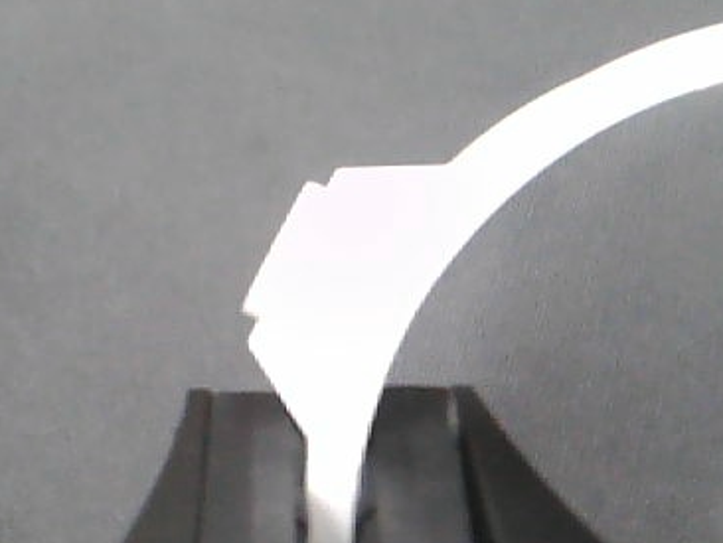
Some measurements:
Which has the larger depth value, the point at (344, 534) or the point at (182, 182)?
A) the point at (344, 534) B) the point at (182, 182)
B
